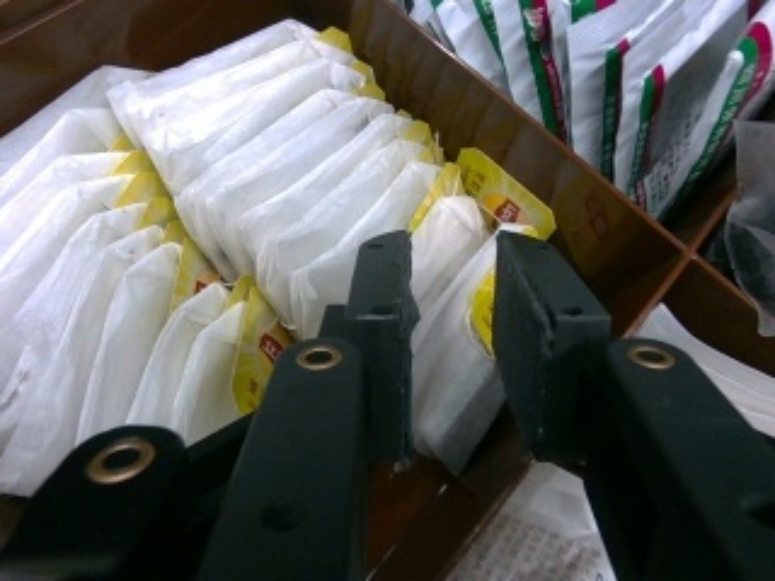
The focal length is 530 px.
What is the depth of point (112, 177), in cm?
11.4
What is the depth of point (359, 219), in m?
0.12
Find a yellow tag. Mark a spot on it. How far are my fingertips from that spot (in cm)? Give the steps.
Where the fingertips would meet: at (439, 268), depth ≈ 10.8 cm
Yellow tag: at (504, 197), depth ≈ 13.7 cm
Forward = object depth - fingertip depth = 13.7 - 10.8 = 2.9 cm
Right of the fingertips ≈ 1.8 cm
Down from the fingertips ≈ -2.0 cm
Straight-line distance = √(forward² + right² + down²) = √(2.9² + 1.8² + (-2.0)²) = 4.0 cm
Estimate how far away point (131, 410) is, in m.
0.10
